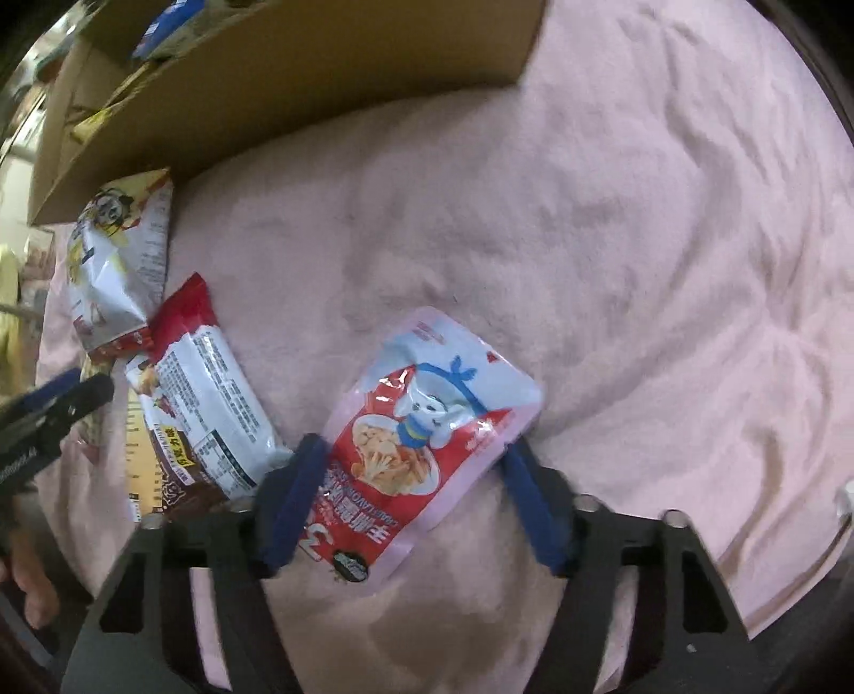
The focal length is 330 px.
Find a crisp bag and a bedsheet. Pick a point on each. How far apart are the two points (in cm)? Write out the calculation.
Crisp bag: pixel (440, 403), depth ≈ 9.9 cm
Bedsheet: pixel (639, 220), depth ≈ 9.1 cm
Offset across the image ≈ 9.7 cm
Depth offset = 9.9 - 9.1 = 0.8 cm
Total distance = sqrt(offset across the image^2 + depth offset^2) = sqrt(9.7^2 + 0.8^2) = 9.7 cm
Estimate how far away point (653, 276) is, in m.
0.089
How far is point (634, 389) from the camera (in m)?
0.088
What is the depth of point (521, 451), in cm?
9.0
